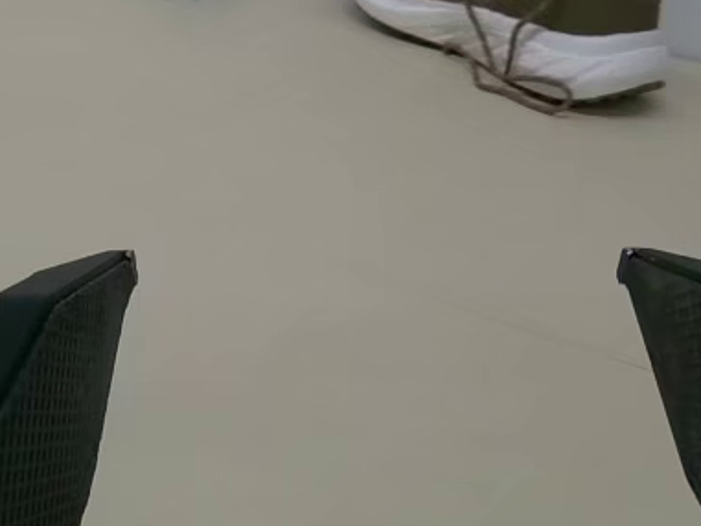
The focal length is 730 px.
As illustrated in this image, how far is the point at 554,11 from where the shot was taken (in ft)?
1.41

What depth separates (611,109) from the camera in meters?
0.45

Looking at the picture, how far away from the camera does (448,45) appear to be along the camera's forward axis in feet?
1.63

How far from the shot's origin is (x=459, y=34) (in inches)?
18.98

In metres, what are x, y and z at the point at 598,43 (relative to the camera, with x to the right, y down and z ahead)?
(0.145, -0.128, 0.421)

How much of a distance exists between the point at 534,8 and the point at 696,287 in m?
0.39

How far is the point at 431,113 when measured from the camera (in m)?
0.42

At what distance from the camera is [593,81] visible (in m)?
0.42

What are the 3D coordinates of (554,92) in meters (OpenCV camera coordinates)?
(0.122, -0.102, 0.435)

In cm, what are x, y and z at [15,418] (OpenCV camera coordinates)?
(-3.0, 1.4, 6.4)

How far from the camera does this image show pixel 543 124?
421 millimetres

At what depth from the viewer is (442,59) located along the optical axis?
1.616 ft

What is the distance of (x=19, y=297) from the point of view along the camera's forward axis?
77mm
